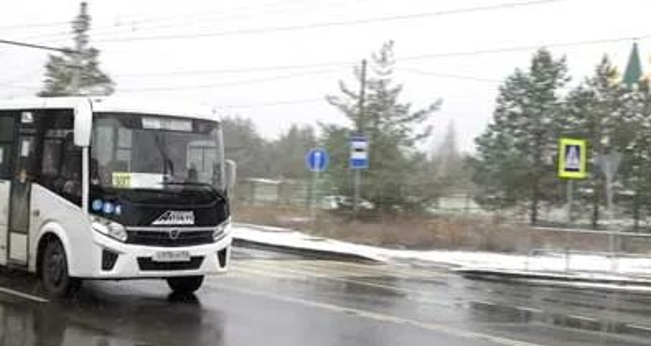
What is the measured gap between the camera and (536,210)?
5108cm

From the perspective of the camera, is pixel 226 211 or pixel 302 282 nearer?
pixel 226 211

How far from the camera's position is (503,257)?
2631 centimetres

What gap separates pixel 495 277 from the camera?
71.9 feet

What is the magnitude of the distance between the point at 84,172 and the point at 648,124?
38882mm

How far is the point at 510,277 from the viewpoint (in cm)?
2198

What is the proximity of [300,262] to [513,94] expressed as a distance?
33.9m

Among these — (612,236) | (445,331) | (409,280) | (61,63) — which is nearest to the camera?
(445,331)

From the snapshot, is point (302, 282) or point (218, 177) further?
point (302, 282)

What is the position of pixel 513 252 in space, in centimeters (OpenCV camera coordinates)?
(550, 234, 2801)

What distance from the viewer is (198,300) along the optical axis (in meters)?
13.8

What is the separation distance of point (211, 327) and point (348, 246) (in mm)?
16442

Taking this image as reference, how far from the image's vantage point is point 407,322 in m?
12.8

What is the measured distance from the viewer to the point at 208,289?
50.3 ft

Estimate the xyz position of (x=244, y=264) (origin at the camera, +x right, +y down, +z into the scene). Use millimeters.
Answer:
(-1724, 1954, 20505)

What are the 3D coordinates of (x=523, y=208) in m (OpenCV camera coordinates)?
(10.71, 1.92, 51.83)

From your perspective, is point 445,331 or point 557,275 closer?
point 445,331

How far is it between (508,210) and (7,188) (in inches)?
1558

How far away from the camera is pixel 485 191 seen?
51.4 meters

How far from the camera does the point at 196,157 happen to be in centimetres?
1390

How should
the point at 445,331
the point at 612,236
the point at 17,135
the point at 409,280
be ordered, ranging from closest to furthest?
the point at 445,331
the point at 17,135
the point at 409,280
the point at 612,236

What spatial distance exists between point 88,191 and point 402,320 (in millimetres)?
4598

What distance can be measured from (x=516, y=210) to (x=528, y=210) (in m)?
0.79
